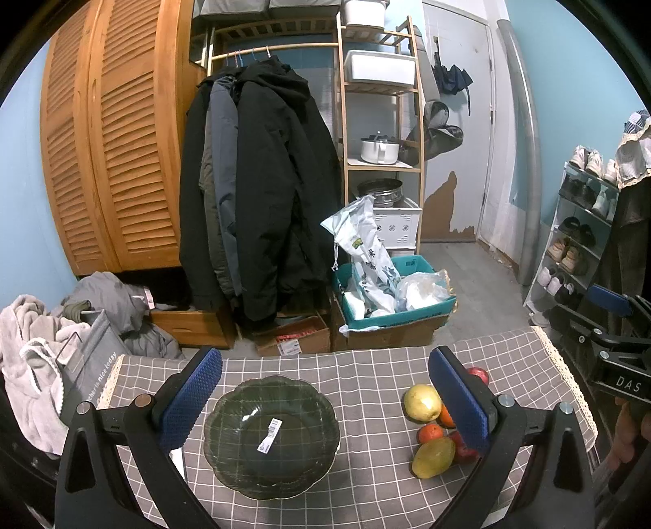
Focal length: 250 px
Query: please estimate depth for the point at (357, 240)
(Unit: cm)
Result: 66.1 centimetres.
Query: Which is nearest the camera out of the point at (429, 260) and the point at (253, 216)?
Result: The point at (253, 216).
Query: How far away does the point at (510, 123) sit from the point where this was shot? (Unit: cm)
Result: 117.2 centimetres.
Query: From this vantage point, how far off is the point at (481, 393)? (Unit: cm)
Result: 6.7 centimetres.
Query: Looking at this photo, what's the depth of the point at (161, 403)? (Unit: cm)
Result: 6.3 centimetres.
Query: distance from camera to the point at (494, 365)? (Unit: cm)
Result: 46.9 centimetres.
